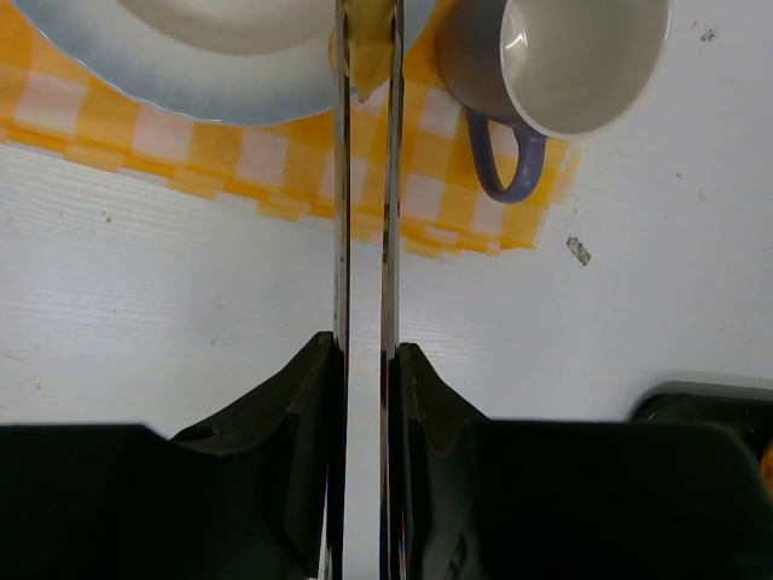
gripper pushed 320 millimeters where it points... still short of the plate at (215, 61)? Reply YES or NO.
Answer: NO
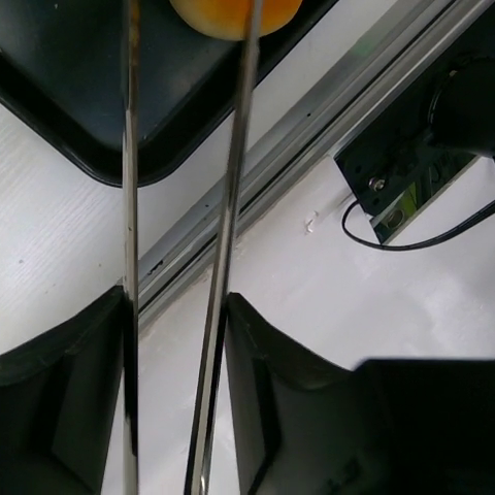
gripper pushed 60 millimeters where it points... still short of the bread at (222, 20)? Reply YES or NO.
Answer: YES
